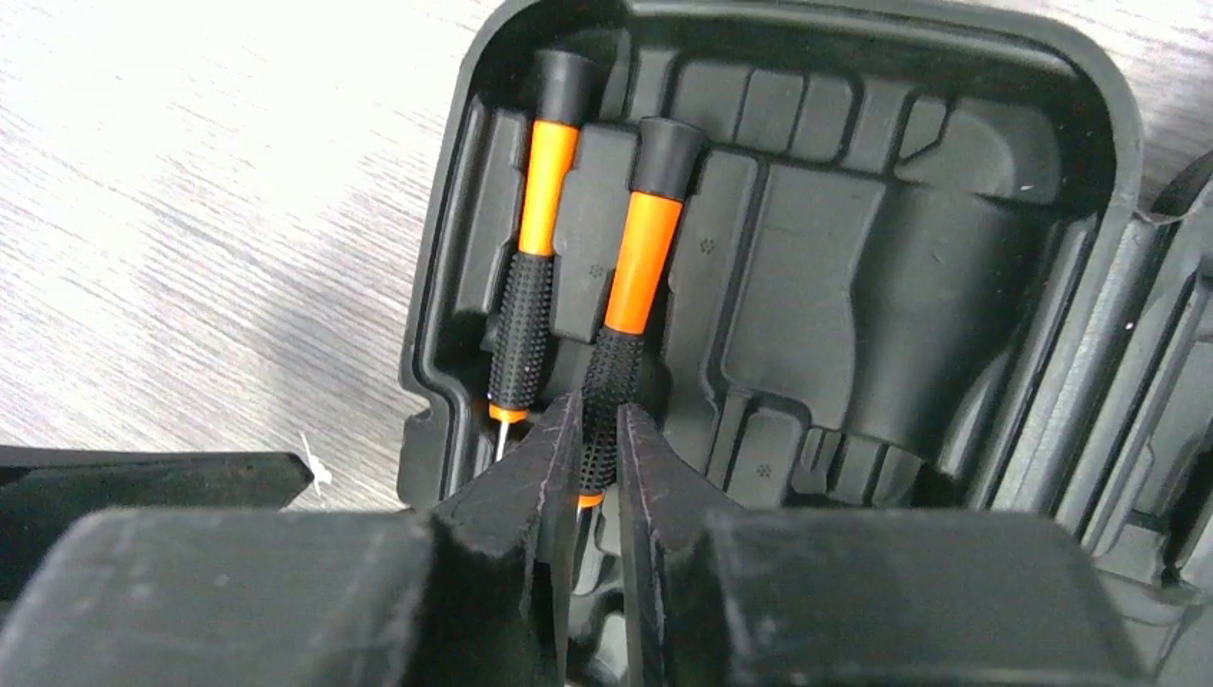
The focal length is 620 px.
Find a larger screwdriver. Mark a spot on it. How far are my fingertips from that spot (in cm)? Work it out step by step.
Where the fingertips would meet: at (597, 416), depth ≈ 14.9 cm
Larger screwdriver: at (567, 70), depth ≈ 14.4 cm
Forward = object depth − fingertip depth = 14.4 − 14.9 = -0.5 cm
Right of the fingertips ≈ -0.7 cm
Down from the fingertips ≈ -8.1 cm
Straight-line distance = √(forward² + right² + down²) = √((-0.5)² + (-0.7)² + (-8.1)²) = 8.1 cm
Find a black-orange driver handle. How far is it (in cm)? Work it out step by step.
Pixel: (671, 139)
Edges: (594, 496), (674, 121)
Size in the image = √((674 − 594)² + (496 − 121)²) = 383 px
True size ≈ 9.1 cm
Distance = focal length × true size / size in the image = 620 × 9.1 / 383 = 14.7 cm
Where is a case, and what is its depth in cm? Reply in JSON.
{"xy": [929, 337], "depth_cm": 14.2}
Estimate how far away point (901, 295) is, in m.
0.144
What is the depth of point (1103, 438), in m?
0.121
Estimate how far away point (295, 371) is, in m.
0.218
